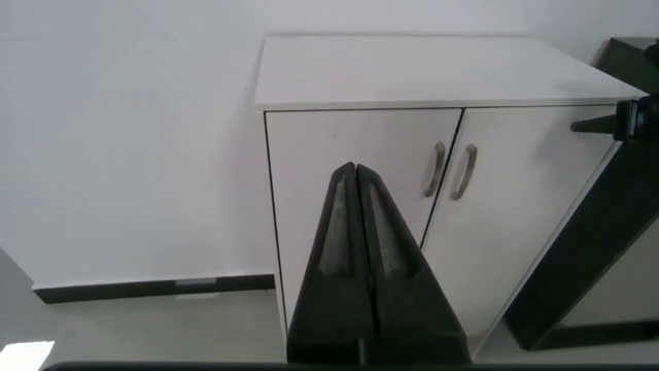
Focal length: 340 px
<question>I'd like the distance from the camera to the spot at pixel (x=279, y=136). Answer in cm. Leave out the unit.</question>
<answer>42.6</answer>
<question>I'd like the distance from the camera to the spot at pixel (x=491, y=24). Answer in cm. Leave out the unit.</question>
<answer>71.2</answer>
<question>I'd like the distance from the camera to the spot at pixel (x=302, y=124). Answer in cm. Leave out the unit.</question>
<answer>42.1</answer>
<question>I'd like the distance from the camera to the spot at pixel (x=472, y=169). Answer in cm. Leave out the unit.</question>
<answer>52.7</answer>
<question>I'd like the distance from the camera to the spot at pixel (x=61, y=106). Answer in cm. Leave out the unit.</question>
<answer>70.9</answer>
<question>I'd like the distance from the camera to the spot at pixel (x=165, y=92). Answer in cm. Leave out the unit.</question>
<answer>71.8</answer>
